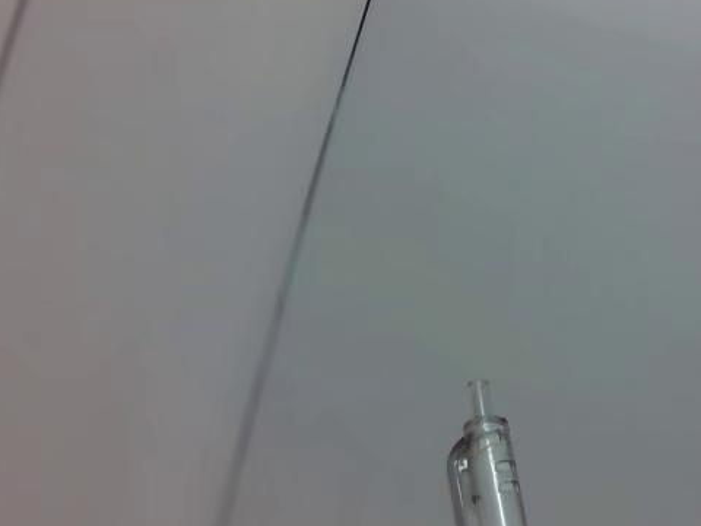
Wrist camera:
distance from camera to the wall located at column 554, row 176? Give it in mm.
734 mm
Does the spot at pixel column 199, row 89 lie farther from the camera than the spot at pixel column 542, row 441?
no
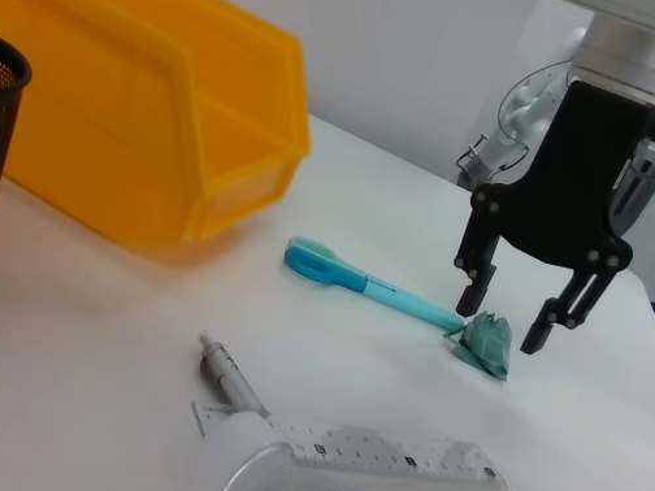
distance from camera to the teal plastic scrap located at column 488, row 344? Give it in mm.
472 mm
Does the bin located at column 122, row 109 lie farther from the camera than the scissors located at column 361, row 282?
no
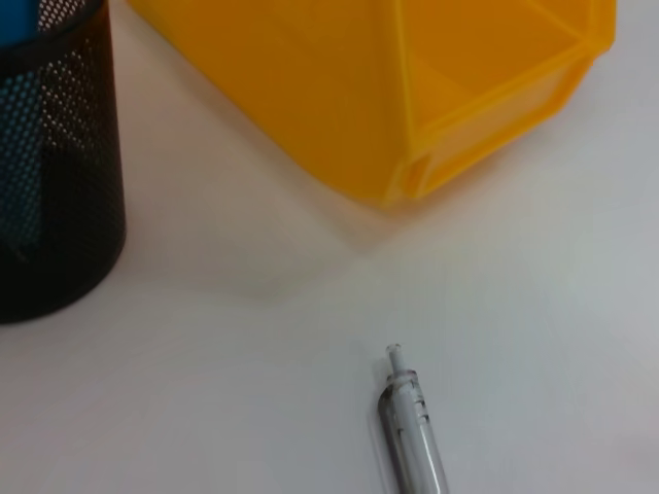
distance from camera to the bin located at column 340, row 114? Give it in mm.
232 mm
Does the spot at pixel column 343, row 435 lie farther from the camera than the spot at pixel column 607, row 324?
no
